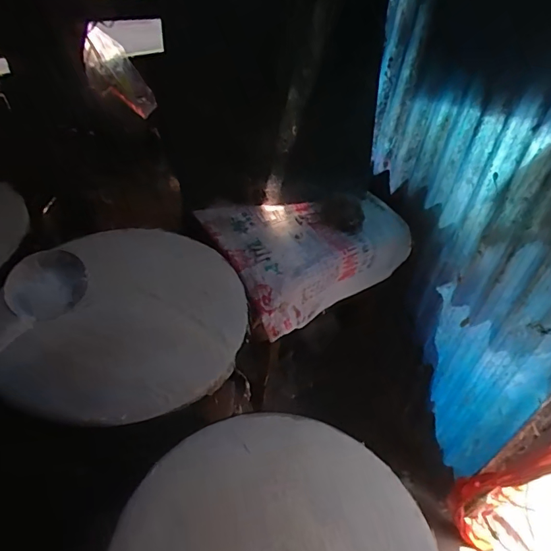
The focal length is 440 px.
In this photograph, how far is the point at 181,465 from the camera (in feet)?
1.787

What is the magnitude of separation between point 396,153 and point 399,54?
23.1 cm

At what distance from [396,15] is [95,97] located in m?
0.726

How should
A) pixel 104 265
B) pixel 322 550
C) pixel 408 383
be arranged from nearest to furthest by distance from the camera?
pixel 322 550 < pixel 104 265 < pixel 408 383

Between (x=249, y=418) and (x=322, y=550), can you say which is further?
(x=249, y=418)

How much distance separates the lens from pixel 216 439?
1.890ft

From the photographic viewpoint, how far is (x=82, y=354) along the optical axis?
593mm

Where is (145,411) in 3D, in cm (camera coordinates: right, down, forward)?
(-17.0, 17.8, 57.2)

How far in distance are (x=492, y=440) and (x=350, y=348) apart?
17.51 inches

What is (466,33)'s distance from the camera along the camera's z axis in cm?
84.0

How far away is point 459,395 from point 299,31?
3.348 ft

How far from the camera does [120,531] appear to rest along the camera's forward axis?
19.41 inches

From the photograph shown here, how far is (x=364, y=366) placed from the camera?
4.449 feet

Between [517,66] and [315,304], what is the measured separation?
23.94 inches

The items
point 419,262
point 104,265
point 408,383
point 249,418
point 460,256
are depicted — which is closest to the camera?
point 249,418

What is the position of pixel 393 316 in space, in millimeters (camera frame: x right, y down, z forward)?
(339, 119, 1263)

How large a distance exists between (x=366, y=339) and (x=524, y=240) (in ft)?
1.933

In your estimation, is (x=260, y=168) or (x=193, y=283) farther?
(x=260, y=168)

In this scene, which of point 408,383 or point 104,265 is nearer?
point 104,265

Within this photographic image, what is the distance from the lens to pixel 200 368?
622 mm

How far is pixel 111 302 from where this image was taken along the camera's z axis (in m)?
0.661

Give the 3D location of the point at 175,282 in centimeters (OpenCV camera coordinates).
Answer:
(-16.3, 1.1, 71.5)

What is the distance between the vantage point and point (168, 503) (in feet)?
1.679
